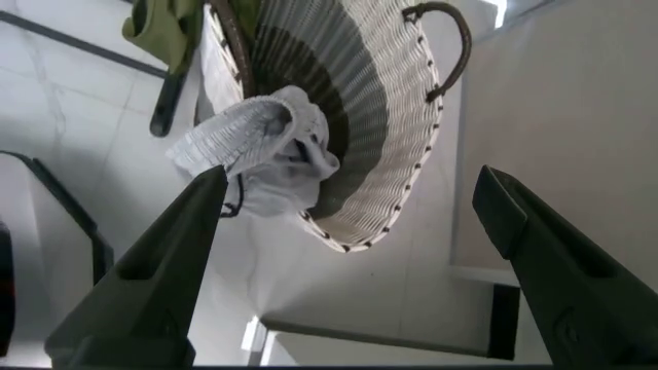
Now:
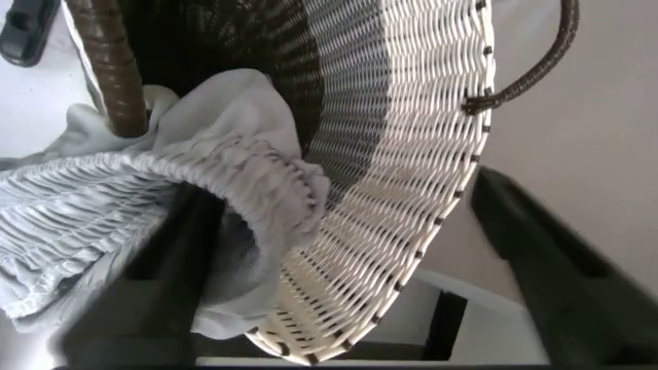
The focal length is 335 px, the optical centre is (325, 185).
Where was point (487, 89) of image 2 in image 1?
[436, 85]
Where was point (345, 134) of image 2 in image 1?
[365, 143]
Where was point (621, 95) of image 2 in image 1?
[600, 82]
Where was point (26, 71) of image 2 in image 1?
[162, 139]
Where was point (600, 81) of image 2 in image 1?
[581, 76]
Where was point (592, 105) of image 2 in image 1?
[579, 96]
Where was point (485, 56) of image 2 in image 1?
[429, 66]
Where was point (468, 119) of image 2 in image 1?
[430, 106]
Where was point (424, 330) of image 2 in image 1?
[486, 335]
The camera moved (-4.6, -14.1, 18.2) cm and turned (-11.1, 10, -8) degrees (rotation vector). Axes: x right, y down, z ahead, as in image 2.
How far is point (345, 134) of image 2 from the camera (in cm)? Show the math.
In image 1: (365, 143)
Lens distortion: small
With the camera's turn undone = (365, 143) rotated by (11.1, -10, 8) degrees = (317, 77)
Parallax in y = 77 - 134 = -57 px
Pixels from centre = 77 - 185 = -108 px
Depth = (focal length * move down - pixels from centre * move ahead) / parallax = (335 * (-14.1) - (-108) * 18.2) / (-57) = (-4723.5 - (-1965.6)) / (-57) = -2757.9 / (-57) = 48.4 cm
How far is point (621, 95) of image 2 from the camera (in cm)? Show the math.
In image 1: (600, 82)
Lens distortion: too large to triangulate
Depth by eye ≈ 68.7 cm
